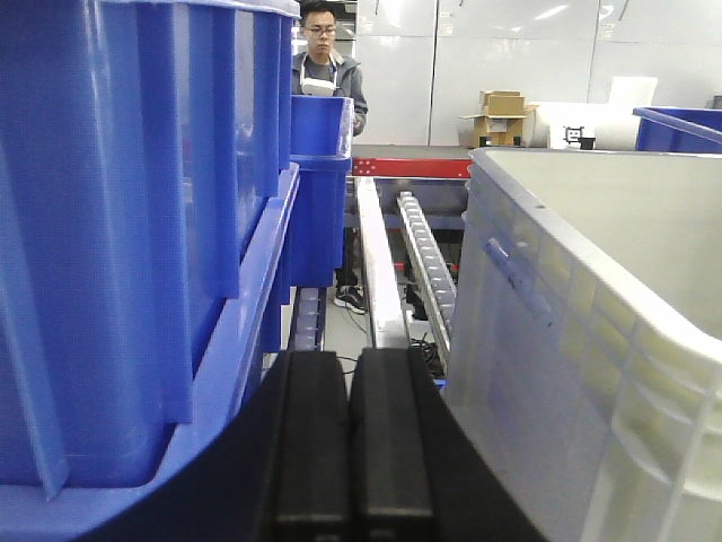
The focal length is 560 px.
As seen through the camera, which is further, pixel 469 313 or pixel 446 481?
pixel 469 313

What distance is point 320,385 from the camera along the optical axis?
103 mm

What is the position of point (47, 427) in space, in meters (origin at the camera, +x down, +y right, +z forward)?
(0.059, -0.100, 0.185)

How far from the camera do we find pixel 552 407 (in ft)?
0.896

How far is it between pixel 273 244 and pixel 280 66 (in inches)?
7.42

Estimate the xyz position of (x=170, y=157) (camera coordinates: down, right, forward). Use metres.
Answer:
(-0.033, -0.065, 0.201)

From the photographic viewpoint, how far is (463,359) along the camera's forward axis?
44.1 cm

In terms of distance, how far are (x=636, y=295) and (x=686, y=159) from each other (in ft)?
1.008

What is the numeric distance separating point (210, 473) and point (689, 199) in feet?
1.604

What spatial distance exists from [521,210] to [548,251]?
0.130 feet

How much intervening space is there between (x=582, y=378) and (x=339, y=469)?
0.185m

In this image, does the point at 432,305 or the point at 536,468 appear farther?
the point at 432,305

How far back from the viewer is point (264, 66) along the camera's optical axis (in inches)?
18.01

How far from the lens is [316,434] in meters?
0.089

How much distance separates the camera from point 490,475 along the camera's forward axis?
7.8 centimetres

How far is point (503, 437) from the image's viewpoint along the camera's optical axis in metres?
0.349

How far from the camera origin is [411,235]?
3.189ft

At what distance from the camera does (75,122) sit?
6.25 inches

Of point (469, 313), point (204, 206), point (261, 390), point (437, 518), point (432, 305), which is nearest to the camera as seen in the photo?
point (437, 518)

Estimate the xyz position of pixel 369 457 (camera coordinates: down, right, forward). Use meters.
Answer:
(0.031, 0.003, 0.082)

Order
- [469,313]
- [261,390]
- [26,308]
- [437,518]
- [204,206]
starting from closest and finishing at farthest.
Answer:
[437,518], [261,390], [26,308], [204,206], [469,313]

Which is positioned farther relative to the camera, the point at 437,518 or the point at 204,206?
the point at 204,206

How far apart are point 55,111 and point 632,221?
0.441m
